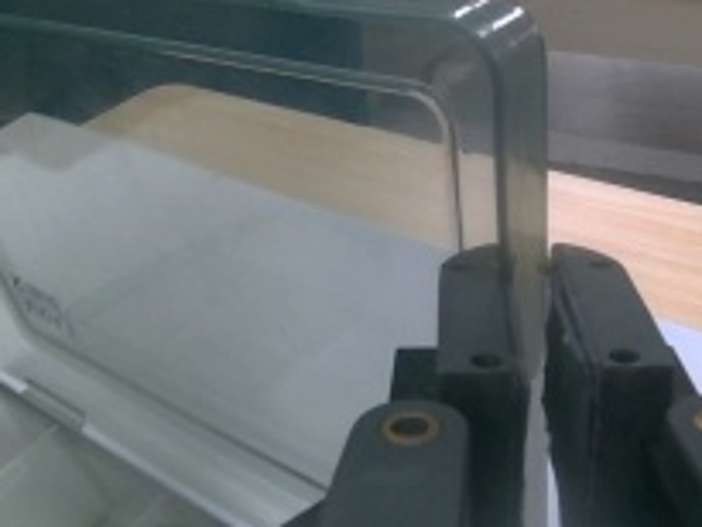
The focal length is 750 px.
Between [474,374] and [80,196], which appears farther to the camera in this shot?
[80,196]

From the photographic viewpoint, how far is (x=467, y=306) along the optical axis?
0.283 ft

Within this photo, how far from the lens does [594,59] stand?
4.995 feet

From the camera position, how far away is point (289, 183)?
0.129 meters

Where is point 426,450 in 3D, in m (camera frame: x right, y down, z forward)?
(0.007, 0.016, 0.064)

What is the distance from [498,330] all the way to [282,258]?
75 mm

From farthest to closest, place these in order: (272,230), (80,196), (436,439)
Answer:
(80,196), (272,230), (436,439)

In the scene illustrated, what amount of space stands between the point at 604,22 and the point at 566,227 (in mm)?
1153

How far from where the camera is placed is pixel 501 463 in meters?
0.075

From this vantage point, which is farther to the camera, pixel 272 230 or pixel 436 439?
pixel 272 230

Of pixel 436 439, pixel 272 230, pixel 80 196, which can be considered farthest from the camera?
pixel 80 196

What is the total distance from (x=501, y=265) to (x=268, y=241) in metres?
0.066

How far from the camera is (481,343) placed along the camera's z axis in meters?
0.078

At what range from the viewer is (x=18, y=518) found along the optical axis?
22.3cm

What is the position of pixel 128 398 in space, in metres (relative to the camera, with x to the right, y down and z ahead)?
(-0.066, 0.041, 0.236)

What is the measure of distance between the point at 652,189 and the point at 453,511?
156.6 centimetres

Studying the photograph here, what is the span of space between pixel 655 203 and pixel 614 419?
30.9 centimetres

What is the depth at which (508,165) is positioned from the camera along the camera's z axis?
8.6 centimetres

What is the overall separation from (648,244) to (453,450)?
0.297 metres

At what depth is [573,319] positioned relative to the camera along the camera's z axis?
0.083 m

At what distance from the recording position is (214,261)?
0.172 meters

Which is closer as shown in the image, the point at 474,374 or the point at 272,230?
the point at 474,374

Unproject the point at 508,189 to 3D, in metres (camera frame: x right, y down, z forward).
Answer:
(0.019, -0.009, 0.088)
